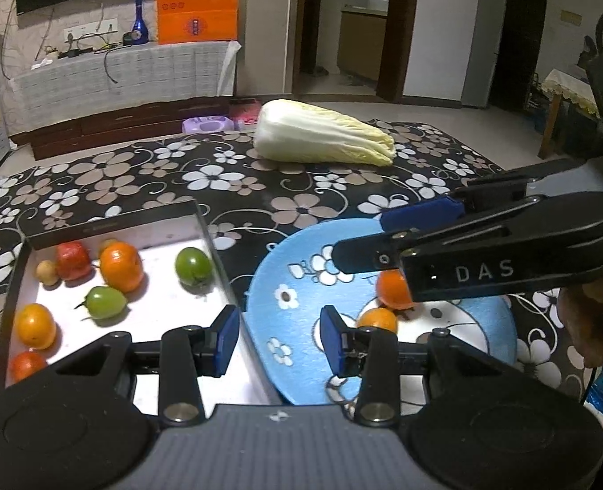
Question: The long low cabinet at (120, 77) vs the pale floor at (436, 110): is the first one farther from the camera? Write 1 for yes and 0 for no.
Answer: 0

Question: The napa cabbage at (321, 139) vs the blue plate at (281, 277): is the first one farther from the camera? Write 1 for yes and 0 for no.
Answer: 1

Question: The spot at pixel (346, 8) vs the orange box at (196, 12): is the first one farther from the camera? Write 1 for yes and 0 for no.
Answer: 1

Question: The spot at pixel (75, 6) vs the dark doorway at (352, 19): is the first one farther from the camera? Write 1 for yes and 0 for no.
Answer: 0

Question: The spot at pixel (360, 415) vs the spot at pixel (393, 180): is the first one farther from the camera? Write 1 for yes and 0 for no.
Answer: 0

Question: For this image, determine the depth of the spot at pixel (434, 208). (in cm) Round it. Reply in plain English.
Answer: About 19 cm from the camera.

